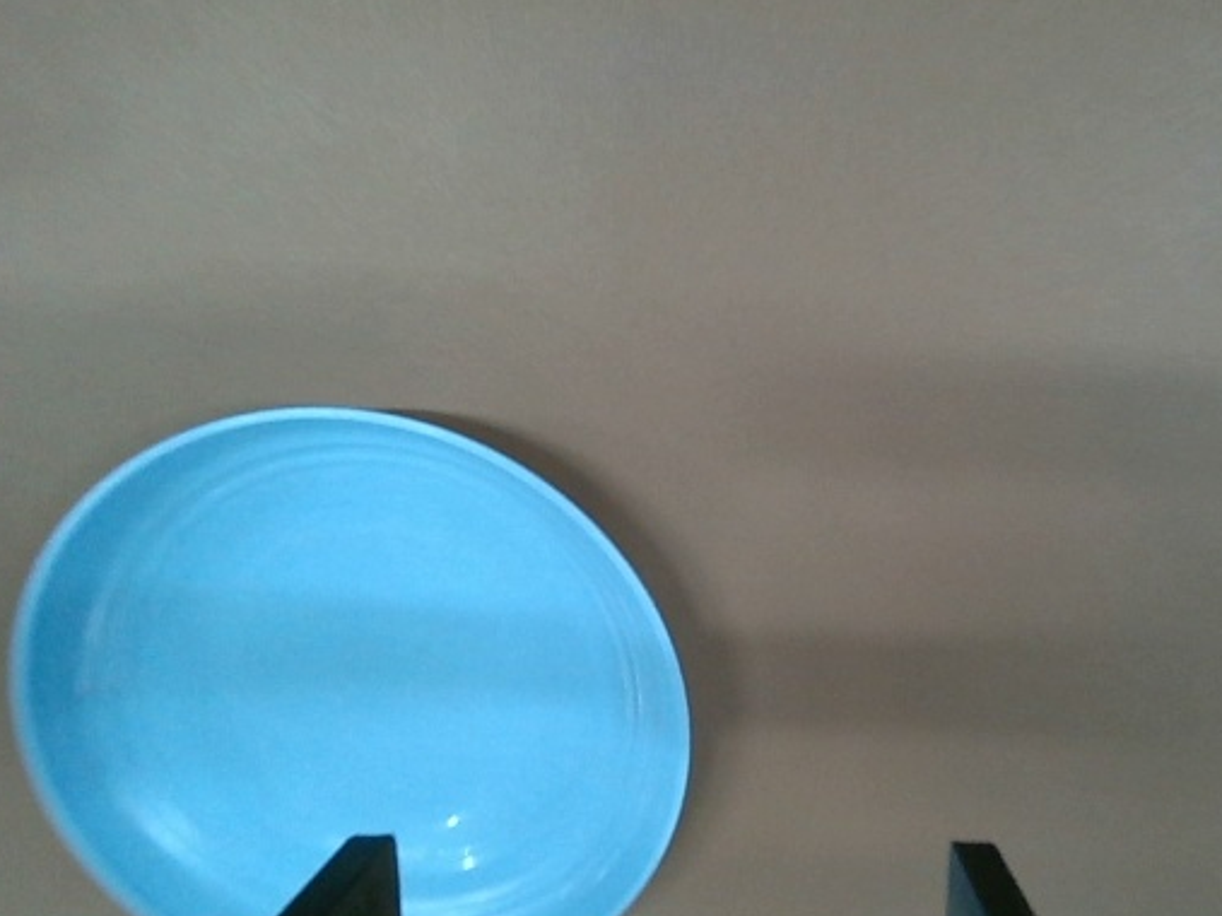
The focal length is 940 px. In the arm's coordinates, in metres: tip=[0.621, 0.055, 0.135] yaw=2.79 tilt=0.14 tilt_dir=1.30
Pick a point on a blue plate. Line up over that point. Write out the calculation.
Blue plate: at (355, 702)
Where the gripper would land: (699, 607)
Gap right in the picture ≈ -0.109 m
Gap up in the picture ≈ -0.028 m
Picture right, in the arm's axes = (cos(yaw), sin(yaw)) = (cos(2.79), sin(2.79)) = (-0.939, 0.344)
Picture up, in the arm's axes = (-sin(yaw), cos(yaw)) = (-0.344, -0.939)
Move = gap right · picture right + gap up · picture up = -0.109 · (-0.939, 0.344) + (-0.028) · (-0.344, -0.939) = (0.112, -0.011) m
Target = tip + move = (0.621, 0.055) + (0.112, -0.011) = (0.733, 0.044) m
Length of the move = √(0.112² + (-0.011)²) = 0.113 m
Lined up to begin with (within 0.02 m)? 0.113 ≥ 0.02, so no
